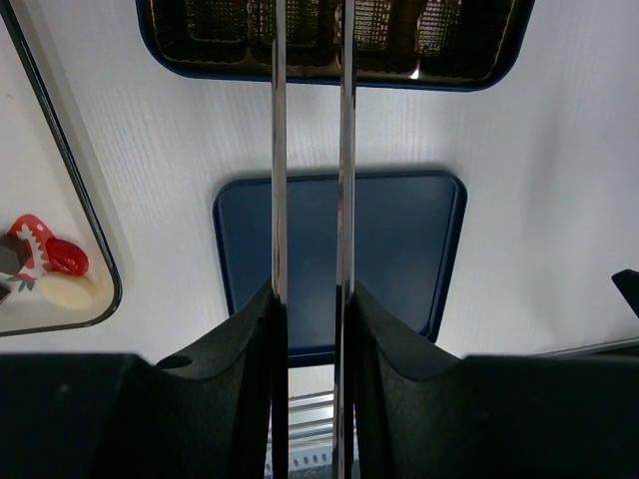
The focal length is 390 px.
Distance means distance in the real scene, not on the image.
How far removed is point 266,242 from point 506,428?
0.908 ft

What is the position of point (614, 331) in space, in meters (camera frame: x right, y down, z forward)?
(0.309, 0.095, 0.408)

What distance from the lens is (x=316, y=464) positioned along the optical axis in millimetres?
472

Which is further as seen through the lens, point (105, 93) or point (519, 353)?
point (519, 353)

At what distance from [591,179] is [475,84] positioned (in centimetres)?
17.0

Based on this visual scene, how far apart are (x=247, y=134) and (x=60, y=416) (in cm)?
24.3

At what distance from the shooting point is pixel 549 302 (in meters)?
0.373

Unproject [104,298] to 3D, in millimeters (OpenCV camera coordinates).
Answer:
(-164, 43, 295)

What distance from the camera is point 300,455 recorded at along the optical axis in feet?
1.502

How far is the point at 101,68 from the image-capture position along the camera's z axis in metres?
0.227

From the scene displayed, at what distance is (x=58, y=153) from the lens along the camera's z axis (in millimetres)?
246

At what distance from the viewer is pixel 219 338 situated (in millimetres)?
89

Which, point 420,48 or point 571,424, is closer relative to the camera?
point 571,424

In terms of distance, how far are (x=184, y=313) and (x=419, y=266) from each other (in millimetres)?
202

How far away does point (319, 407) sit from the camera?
417 mm

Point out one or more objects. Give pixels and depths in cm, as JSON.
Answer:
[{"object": "box", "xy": [469, 75], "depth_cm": 20.9}]

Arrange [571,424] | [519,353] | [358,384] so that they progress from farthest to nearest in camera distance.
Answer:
[519,353] > [358,384] > [571,424]

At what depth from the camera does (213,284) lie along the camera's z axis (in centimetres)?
31.7
